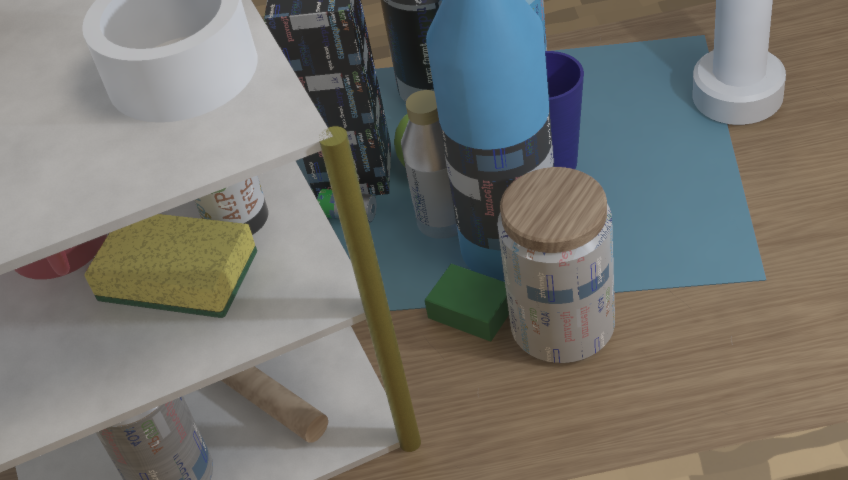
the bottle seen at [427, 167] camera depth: 101.7 centimetres
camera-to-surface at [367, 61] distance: 105.9 centimetres
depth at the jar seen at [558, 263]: 87.4 centimetres
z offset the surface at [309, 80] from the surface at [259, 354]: 22.9 centimetres
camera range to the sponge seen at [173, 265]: 82.9 centimetres
